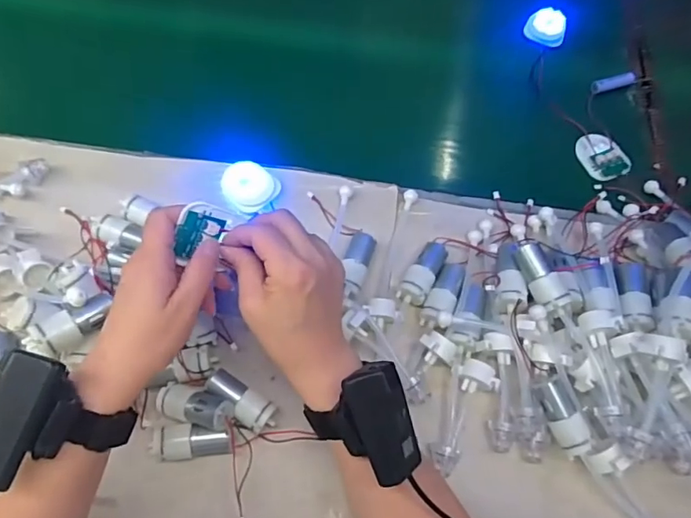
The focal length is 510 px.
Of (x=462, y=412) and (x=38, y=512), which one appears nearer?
(x=38, y=512)

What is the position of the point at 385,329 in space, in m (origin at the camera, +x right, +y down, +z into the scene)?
(0.036, 0.063, 0.455)

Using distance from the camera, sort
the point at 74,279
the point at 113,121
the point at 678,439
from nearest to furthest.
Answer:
1. the point at 678,439
2. the point at 74,279
3. the point at 113,121

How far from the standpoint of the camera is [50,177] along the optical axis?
20.09 inches

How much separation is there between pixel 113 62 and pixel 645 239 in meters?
1.005

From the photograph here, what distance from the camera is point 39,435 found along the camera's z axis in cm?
27.9

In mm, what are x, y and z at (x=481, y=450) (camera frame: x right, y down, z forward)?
(113, 160, 424)

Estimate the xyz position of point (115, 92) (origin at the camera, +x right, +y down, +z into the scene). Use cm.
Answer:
(-48.0, -34.8, 106.1)

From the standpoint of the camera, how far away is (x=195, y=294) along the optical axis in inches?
13.22

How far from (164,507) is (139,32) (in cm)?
92.7

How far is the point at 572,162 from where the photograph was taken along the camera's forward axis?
0.564 meters

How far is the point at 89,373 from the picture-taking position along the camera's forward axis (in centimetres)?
31.4

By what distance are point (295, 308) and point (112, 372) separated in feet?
0.384

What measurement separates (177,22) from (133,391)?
35.65 inches

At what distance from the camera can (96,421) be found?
0.303 meters

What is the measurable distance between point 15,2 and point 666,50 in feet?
3.503

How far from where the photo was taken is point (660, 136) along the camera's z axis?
0.578m

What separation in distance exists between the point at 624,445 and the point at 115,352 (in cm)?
37.4

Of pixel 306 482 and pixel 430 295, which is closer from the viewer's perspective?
pixel 306 482

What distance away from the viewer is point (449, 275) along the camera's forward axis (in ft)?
1.526

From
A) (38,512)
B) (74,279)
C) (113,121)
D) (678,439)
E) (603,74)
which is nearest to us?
(38,512)

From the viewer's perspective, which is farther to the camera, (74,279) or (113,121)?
(113,121)

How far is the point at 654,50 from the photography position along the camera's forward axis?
2.126 ft
